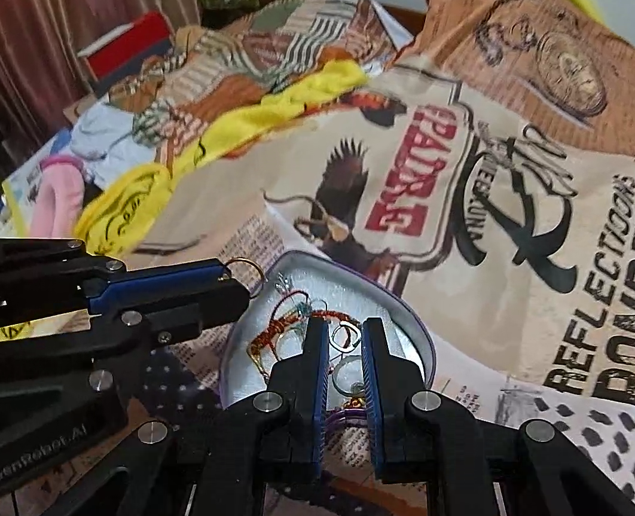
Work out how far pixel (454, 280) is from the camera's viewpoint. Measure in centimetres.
Around 21.3cm
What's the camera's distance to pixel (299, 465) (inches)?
Around 2.7in
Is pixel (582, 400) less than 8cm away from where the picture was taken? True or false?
False
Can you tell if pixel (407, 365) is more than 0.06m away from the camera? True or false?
True
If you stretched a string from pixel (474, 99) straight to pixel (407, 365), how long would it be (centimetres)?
Around 40.1cm
